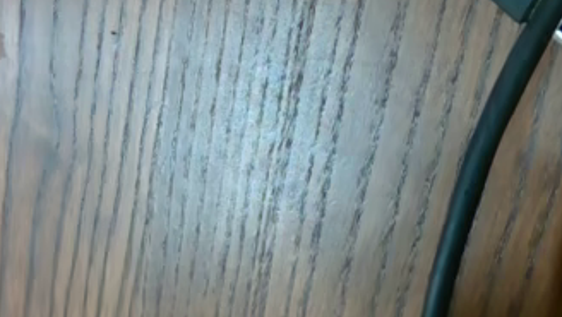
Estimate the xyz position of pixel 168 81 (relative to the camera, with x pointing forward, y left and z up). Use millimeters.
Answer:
(137, 26, 18)

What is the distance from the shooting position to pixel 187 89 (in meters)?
0.134

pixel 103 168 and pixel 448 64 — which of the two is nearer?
pixel 448 64

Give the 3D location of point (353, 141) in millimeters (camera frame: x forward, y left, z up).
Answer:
(113, -15, 3)

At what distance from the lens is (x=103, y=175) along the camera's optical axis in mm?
154

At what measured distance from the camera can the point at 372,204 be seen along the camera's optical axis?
11.2 cm

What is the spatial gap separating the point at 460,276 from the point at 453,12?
0.050 m

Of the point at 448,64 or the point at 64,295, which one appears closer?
the point at 448,64

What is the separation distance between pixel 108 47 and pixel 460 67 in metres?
0.088

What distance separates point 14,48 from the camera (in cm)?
16.4

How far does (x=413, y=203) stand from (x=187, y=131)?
2.27 inches

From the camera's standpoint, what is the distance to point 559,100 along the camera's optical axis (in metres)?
0.090

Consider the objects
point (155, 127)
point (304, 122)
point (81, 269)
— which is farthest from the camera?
point (81, 269)

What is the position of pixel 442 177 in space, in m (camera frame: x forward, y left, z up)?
(0.103, -0.031, -0.004)

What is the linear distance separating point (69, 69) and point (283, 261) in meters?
0.076

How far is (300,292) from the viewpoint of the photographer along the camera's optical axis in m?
0.126

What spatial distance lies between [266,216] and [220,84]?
0.102 feet

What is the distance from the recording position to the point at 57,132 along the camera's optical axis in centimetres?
16.1

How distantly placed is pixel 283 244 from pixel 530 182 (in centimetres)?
5.6

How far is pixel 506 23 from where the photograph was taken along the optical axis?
0.093m

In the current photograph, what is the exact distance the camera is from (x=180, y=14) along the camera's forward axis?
131 mm

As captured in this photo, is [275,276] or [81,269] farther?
[81,269]

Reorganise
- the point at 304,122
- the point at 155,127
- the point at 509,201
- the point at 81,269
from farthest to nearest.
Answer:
the point at 81,269, the point at 155,127, the point at 304,122, the point at 509,201
